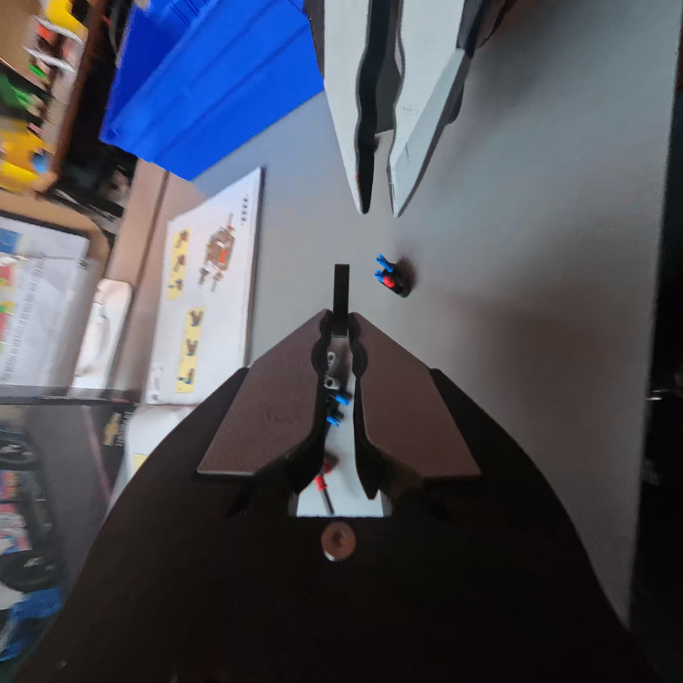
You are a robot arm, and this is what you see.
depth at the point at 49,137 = 1300 millimeters
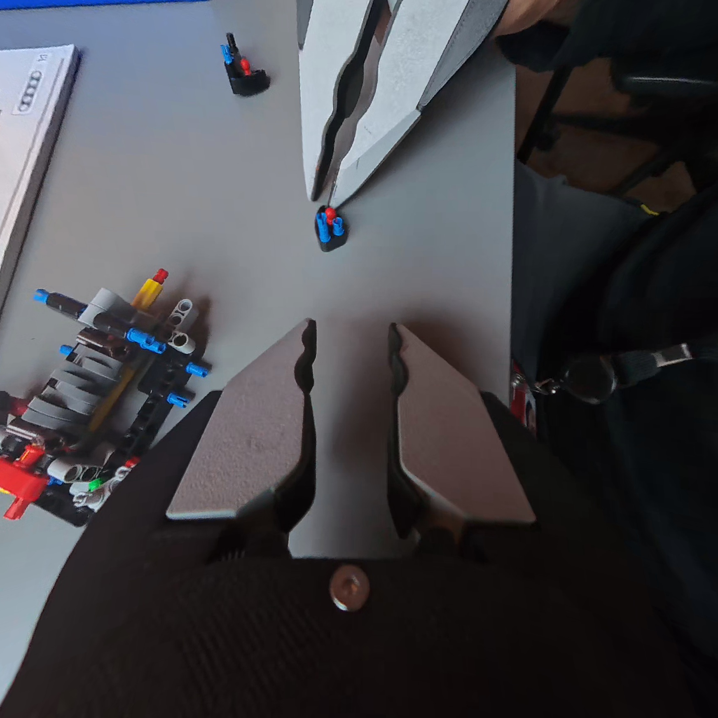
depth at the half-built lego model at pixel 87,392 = 132 millimeters
